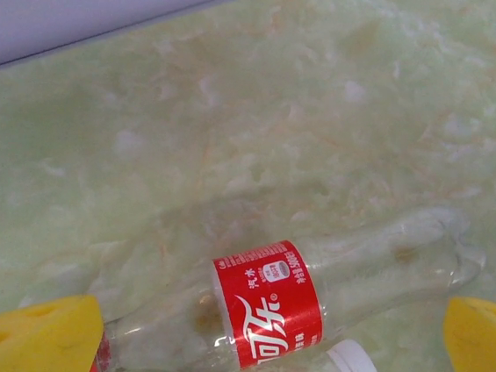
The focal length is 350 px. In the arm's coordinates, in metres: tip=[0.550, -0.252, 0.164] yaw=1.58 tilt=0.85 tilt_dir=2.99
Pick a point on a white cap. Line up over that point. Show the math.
White cap: at (348, 355)
Going straight down, the gripper lands at: (241, 295)
Error right in the image ≈ 0.064 m
Error up in the image ≈ -0.032 m
Image right, in the arm's axes = (cos(yaw), sin(yaw)) = (cos(1.58), sin(1.58)) = (-0.009, 1.000)
Image up, in the arm's axes = (-sin(yaw), cos(yaw)) = (-1.000, -0.009)
Move = error right × image right + error up × image up = 0.064 × (-0.009, 1.000) + (-0.032) × (-1.000, -0.009) = (0.031, 0.064) m
New position = tip + move = (0.550, -0.252) + (0.031, 0.064) = (0.581, -0.188) m
Length of the move = √(0.031² + 0.064²) = 0.071 m
Lined up before the move (within 0.02 m)? 0.071 ≥ 0.02, so no
